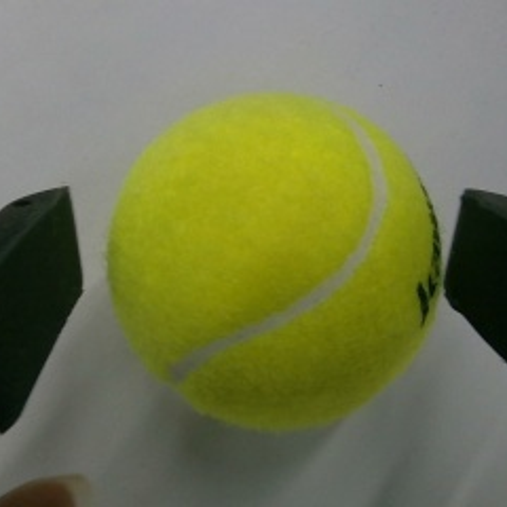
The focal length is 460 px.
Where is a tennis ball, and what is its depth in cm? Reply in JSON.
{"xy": [273, 248], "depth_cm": 6.3}
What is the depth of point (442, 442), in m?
0.120
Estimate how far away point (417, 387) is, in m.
0.123
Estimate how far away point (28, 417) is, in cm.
11.2
